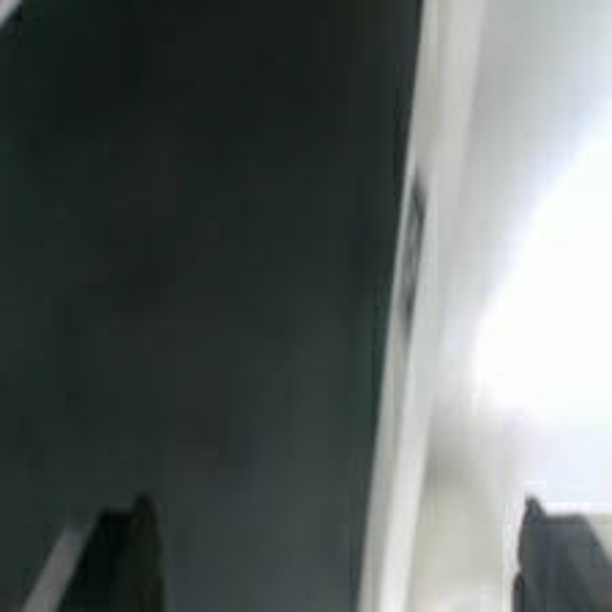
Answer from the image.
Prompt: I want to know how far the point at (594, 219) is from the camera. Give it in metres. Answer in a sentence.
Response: The point at (594, 219) sits 0.116 m from the camera.

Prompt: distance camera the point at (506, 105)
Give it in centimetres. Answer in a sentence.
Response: The point at (506, 105) sits 11.1 cm from the camera.

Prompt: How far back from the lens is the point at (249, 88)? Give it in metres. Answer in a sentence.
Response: The camera sees the point at (249, 88) at a depth of 0.114 m.

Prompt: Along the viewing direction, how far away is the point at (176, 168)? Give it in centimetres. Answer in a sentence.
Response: The point at (176, 168) sits 12.0 cm from the camera.

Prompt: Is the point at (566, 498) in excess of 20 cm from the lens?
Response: no

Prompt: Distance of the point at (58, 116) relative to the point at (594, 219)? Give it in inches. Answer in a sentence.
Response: The point at (594, 219) and the point at (58, 116) are 5.7 in apart.

